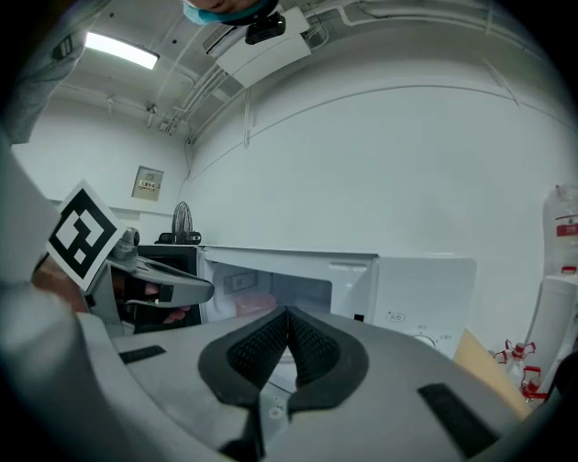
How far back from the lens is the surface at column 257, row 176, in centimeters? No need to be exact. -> 114 centimeters
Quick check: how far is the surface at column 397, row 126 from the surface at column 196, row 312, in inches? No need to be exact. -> 49 inches
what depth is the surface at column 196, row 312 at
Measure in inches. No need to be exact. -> 10 inches
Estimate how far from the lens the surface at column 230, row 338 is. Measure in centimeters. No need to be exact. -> 6 centimeters
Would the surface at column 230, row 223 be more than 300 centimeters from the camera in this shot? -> no
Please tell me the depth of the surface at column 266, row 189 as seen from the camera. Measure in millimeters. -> 1072 millimeters
